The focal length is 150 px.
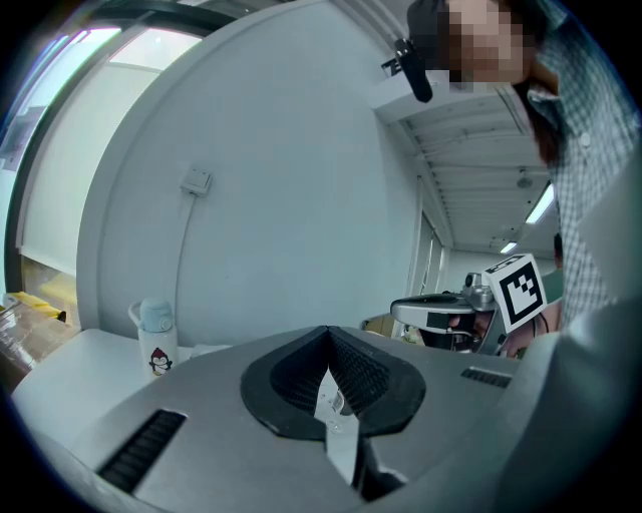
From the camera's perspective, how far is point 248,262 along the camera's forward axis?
1.703 feet

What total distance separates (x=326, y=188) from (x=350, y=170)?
0.245 metres

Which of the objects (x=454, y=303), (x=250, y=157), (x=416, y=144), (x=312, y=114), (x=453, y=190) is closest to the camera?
(x=454, y=303)

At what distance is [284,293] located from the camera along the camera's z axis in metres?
0.620

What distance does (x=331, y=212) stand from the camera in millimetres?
757

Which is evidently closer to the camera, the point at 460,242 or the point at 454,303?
the point at 454,303

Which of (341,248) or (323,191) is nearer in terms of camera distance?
(323,191)

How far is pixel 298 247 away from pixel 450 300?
569 millimetres

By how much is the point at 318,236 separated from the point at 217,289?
47.8 cm

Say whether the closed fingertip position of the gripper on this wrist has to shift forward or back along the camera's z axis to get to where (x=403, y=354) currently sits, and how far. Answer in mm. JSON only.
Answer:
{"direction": "back", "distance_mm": 45}

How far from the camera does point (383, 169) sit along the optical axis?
1072mm

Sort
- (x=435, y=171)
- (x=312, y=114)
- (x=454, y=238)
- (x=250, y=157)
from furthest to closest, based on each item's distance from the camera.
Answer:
1. (x=454, y=238)
2. (x=435, y=171)
3. (x=312, y=114)
4. (x=250, y=157)

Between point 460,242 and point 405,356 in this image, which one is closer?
point 405,356

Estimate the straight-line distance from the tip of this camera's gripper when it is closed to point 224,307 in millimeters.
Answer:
528

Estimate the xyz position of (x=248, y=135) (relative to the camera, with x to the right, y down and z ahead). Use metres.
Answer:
(-0.289, -0.453, 0.455)

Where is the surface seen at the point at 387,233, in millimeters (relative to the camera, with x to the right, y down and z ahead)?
(518, -163, 1167)

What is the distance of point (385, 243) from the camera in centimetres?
115.3

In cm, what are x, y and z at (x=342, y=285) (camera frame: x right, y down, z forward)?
(10.7, 17.9, 85.0)

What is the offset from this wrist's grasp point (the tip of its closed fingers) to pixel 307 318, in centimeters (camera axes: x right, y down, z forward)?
(-8.8, 26.2, 59.4)

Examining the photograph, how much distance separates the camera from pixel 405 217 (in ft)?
4.603

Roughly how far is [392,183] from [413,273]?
1010 mm

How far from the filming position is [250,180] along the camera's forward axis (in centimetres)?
49.2

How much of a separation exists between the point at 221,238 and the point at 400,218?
1414 mm

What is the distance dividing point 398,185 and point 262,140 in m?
1.240

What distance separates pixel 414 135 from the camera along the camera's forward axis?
1.259m

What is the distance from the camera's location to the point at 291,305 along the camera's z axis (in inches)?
25.34

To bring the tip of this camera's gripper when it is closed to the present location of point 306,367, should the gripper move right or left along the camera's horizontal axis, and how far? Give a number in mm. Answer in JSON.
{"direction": "left", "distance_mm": 19}
